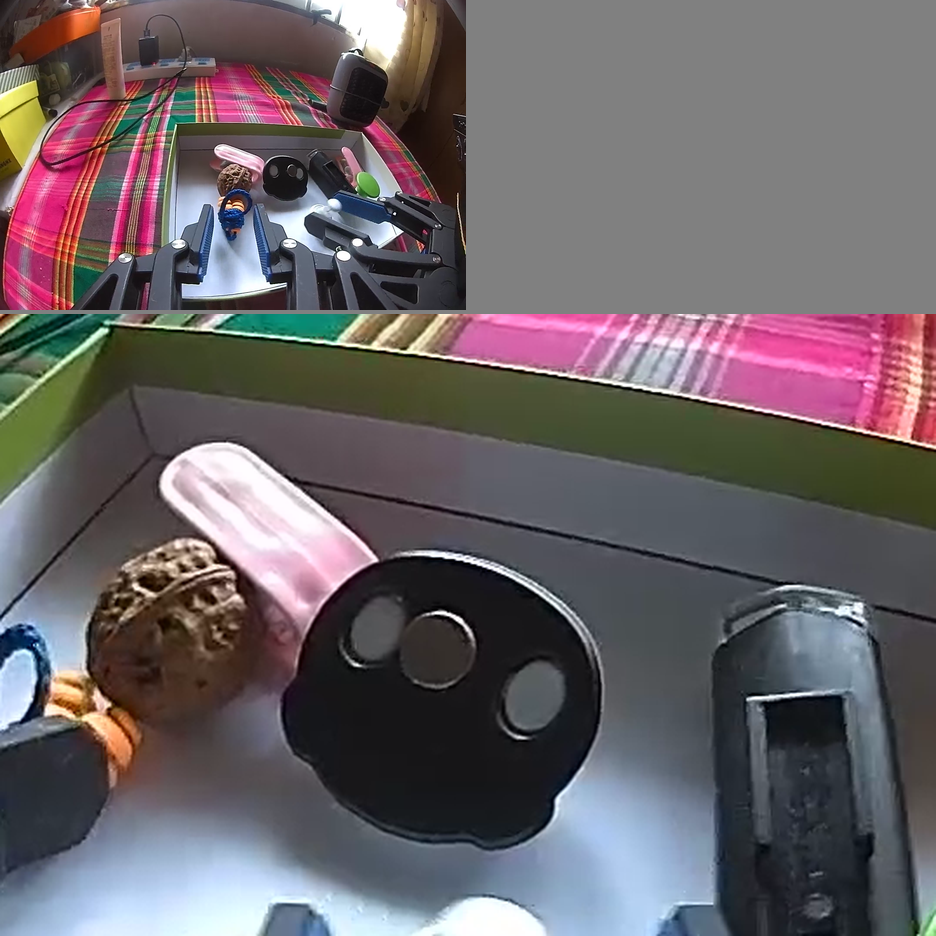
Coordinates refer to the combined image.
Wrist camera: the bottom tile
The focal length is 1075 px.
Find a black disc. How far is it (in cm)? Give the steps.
Pixel: (439, 719)
Opposite edges: (371, 827), (516, 574)
Apparent size = sqrt((516 - 371)^2 + (827 - 574)^2) = 292 px
Real size ≈ 4.2 cm
Depth = focal length * real size / apparent size = 1075 * 4.2 / 292 = 15.5 cm
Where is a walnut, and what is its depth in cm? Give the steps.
Pixel: (164, 632)
Opposite edges: (131, 560), (209, 715)
Apparent size = sqrt((209 - 131)^2 + (715 - 560)^2) = 174 px
Real size ≈ 2.8 cm
Depth = focal length * real size / apparent size = 1075 * 2.8 / 174 = 17.3 cm
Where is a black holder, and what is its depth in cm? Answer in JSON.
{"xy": [804, 823], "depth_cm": 12.6}
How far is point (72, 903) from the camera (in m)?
0.152
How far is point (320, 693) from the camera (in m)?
0.157
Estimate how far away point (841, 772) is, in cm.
13.0
